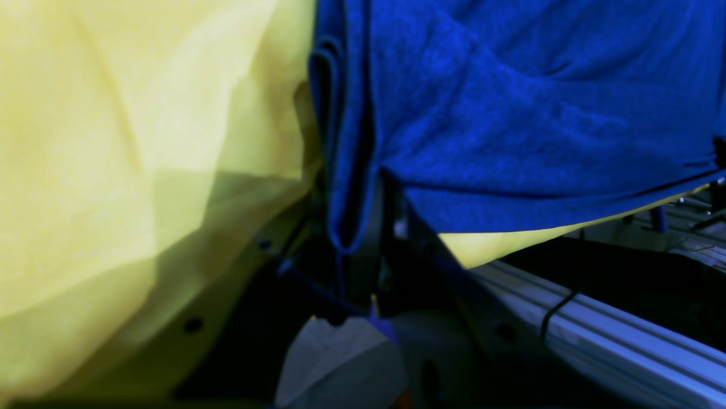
[request] What's the distance to the spot at pixel x=253, y=28 from the camera position? Use a full sentence.
[reply] From the look of it, the spot at pixel x=253, y=28 is 3.8 inches from the camera.
[request] What is the distance between the camera and the spot at pixel x=48, y=237? Use a full sentence.
[reply] The distance from the camera to the spot at pixel x=48, y=237 is 3.2 inches.
[request] Kindly provide the distance between the spot at pixel x=253, y=28 and the spot at pixel x=293, y=18. Use a full sentence.
[reply] Taking depth into account, the spot at pixel x=253, y=28 and the spot at pixel x=293, y=18 are 0.5 inches apart.
[request] the depth at the spot at pixel x=79, y=210? Use a full sentence.
[reply] From the look of it, the spot at pixel x=79, y=210 is 3.3 inches from the camera.
